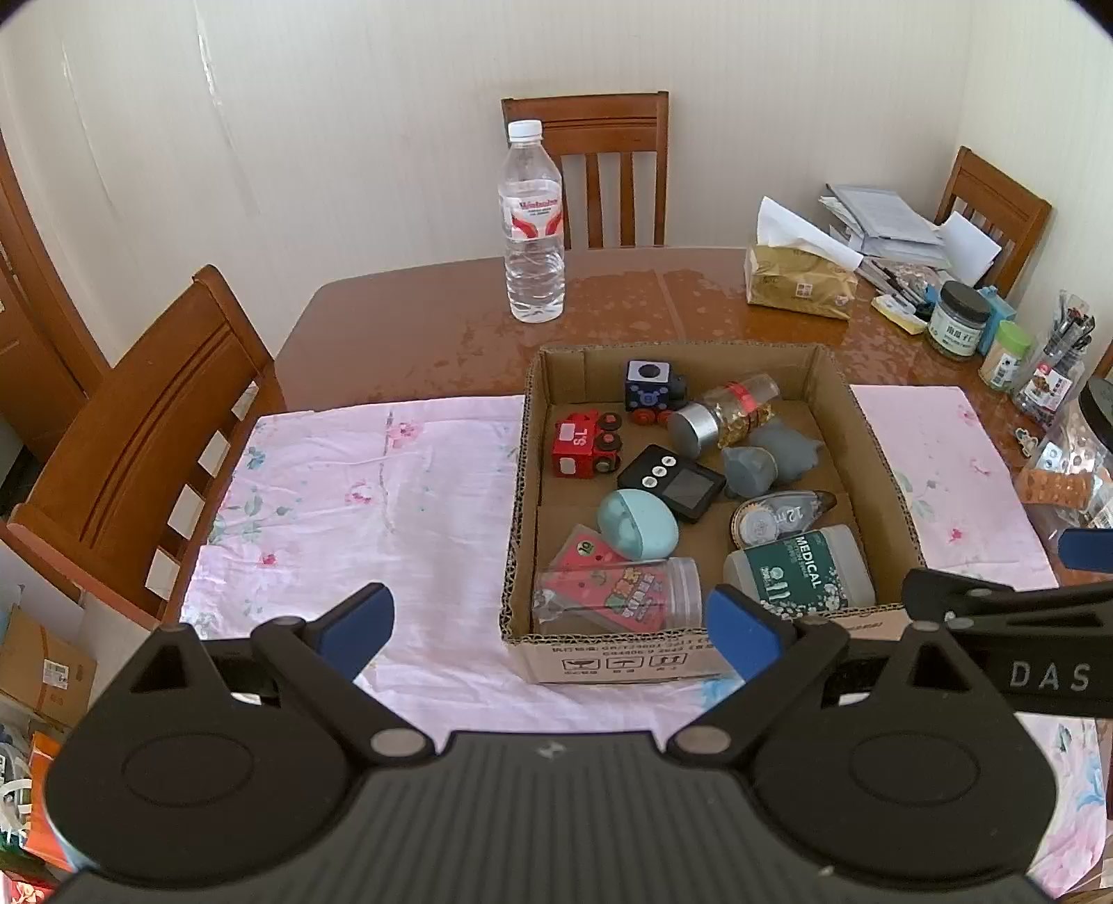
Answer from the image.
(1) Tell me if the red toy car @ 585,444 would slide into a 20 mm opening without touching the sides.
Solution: No.
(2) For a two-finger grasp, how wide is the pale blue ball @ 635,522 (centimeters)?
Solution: It's about 5.2 cm across.
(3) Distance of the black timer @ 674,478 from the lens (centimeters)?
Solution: Around 37.2 cm.
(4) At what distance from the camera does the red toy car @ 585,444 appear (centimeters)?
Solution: Roughly 37.8 cm.
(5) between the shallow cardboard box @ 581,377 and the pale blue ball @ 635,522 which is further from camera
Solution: I'd go with the shallow cardboard box.
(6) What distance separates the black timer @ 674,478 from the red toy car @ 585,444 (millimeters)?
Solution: Roughly 70 mm.
